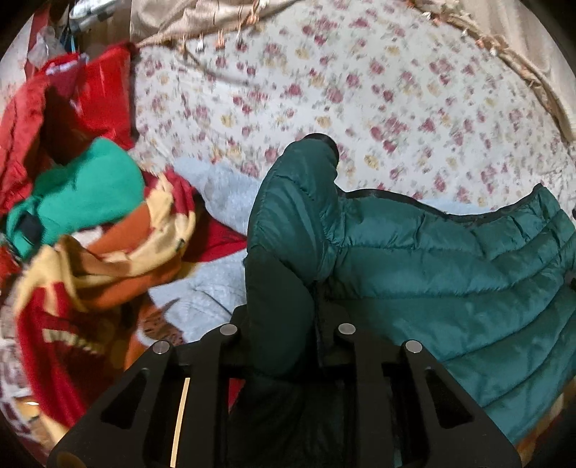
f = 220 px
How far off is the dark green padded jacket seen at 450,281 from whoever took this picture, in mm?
131 millimeters
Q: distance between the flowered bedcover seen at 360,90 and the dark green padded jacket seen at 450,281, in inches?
13.1 inches
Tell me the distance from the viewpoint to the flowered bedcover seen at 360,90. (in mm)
304 millimeters
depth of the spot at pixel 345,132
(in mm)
323 millimeters
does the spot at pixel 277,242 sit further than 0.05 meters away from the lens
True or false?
true
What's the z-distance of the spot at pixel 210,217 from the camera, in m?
0.322 meters
